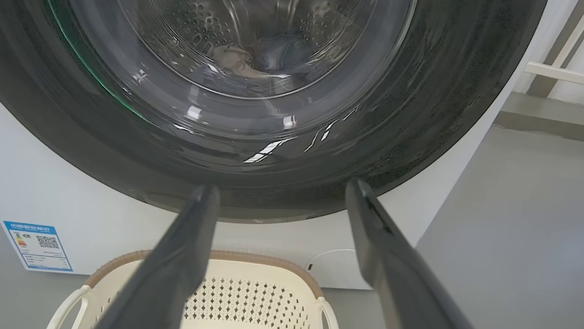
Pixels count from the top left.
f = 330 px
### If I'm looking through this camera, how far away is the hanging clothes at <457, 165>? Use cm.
Can't see any hanging clothes

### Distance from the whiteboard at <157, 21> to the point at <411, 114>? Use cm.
Not found

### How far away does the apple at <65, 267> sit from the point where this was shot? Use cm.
Apple not visible

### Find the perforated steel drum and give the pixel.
<185, 22>

